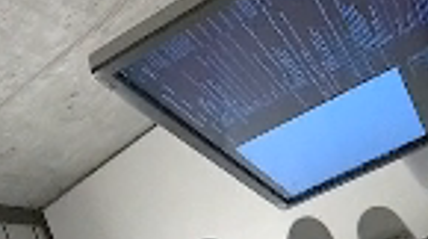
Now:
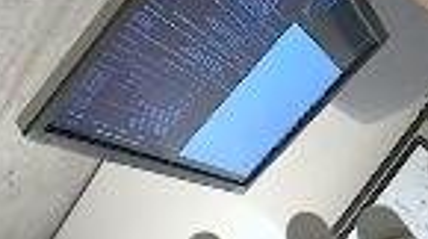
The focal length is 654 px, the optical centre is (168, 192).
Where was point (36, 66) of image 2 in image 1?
[134, 4]
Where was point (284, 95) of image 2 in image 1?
[360, 134]
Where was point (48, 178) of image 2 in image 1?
[106, 116]
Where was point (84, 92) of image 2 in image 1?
[163, 54]
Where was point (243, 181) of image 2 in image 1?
[288, 198]
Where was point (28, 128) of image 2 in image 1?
[97, 67]
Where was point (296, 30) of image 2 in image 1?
[394, 76]
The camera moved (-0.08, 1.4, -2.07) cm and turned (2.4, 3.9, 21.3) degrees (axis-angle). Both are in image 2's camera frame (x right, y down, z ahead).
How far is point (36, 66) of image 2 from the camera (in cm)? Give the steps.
Same point in image 1: (134, 4)
Lens distortion: small, but non-square pixels can throw off triangulation
Depth by eye ≈ 187.0 cm
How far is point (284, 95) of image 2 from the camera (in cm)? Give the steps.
Same point in image 1: (360, 134)
Lens distortion: small, but non-square pixels can throw off triangulation
Depth by eye ≈ 103.4 cm
